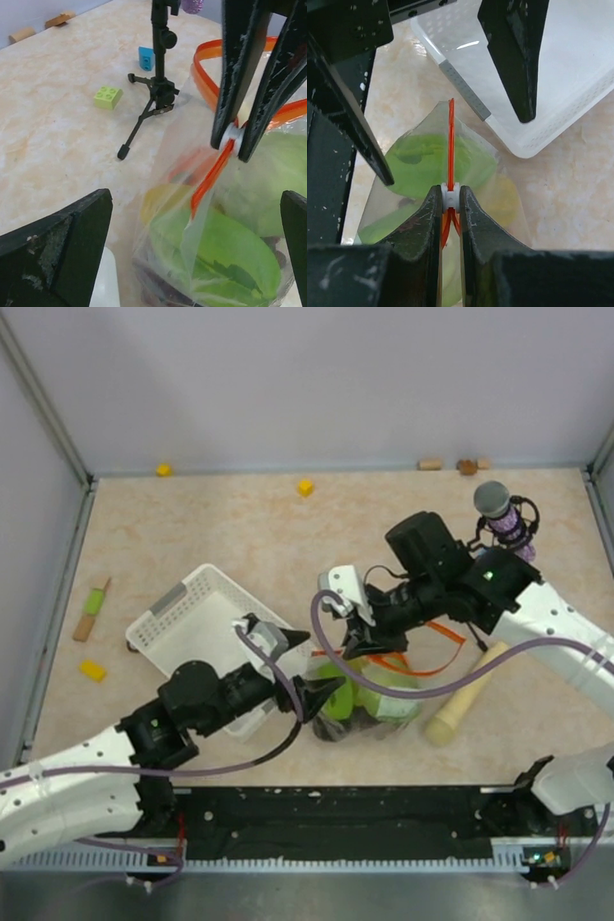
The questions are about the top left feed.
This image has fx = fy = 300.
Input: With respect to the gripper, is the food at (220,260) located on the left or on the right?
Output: right
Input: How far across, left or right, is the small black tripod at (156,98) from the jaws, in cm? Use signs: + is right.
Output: -5.7
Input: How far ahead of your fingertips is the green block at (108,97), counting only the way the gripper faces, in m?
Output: 0.313
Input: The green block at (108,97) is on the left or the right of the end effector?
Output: left
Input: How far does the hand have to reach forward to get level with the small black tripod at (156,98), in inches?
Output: 11.1
